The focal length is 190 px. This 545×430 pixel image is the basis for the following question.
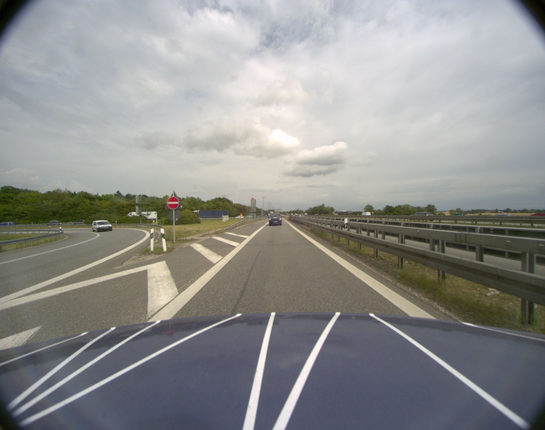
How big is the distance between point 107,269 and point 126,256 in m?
2.48

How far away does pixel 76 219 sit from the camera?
214ft

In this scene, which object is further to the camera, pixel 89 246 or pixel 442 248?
pixel 89 246

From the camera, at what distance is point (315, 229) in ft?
57.3

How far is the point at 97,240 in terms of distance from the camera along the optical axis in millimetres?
17635

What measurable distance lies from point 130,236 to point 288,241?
57.6 ft

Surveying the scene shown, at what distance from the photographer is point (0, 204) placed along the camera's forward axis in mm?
62484

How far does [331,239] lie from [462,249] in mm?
8756

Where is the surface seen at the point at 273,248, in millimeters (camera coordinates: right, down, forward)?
(-24, 1526, 9175)

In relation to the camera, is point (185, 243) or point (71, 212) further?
point (71, 212)

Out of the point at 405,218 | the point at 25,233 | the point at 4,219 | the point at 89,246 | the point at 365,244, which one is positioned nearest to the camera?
the point at 365,244

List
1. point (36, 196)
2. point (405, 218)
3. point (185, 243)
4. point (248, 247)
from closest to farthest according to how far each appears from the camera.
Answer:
1. point (248, 247)
2. point (185, 243)
3. point (405, 218)
4. point (36, 196)

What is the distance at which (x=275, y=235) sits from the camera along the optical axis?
47.8 feet

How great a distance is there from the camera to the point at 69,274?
603cm

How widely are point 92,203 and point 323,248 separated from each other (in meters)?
94.5

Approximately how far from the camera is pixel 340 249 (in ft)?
29.1

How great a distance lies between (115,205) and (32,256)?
7621 cm

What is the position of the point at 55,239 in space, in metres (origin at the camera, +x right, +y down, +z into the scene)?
(-25.32, 2.57, 22.23)

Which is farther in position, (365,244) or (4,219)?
(4,219)

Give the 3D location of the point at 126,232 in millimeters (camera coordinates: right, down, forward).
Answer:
(-20221, 2069, 26342)

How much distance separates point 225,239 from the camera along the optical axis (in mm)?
13300

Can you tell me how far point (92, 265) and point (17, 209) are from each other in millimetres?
91489

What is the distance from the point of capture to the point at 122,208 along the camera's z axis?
71.3 metres
